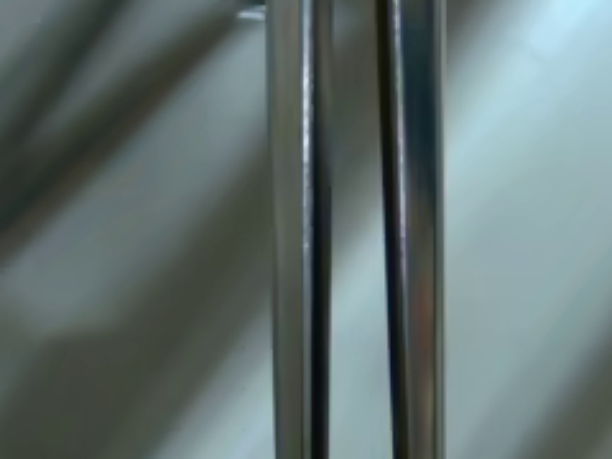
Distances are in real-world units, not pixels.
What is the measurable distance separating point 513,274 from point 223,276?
7.4cm

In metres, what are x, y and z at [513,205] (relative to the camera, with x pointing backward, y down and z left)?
(-0.211, -0.006, -0.053)

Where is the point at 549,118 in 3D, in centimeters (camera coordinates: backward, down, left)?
(-21.2, -2.8, -6.3)

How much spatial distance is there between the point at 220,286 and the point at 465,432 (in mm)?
72

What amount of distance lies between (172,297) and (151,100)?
4.8 cm

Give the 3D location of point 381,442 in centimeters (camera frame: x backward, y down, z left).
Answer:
(-20.3, 5.3, -1.9)

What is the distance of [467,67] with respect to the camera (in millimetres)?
213

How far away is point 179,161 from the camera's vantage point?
0.210 m

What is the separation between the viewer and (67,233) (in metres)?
0.208

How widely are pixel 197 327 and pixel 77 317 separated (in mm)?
29

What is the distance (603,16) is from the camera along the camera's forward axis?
0.214 metres

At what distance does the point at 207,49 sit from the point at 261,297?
6.2 cm

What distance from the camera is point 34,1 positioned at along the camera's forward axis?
0.689ft

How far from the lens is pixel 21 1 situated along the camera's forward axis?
210 millimetres

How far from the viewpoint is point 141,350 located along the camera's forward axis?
0.678 ft

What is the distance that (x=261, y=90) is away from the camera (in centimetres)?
21.1

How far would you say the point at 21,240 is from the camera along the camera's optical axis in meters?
0.208
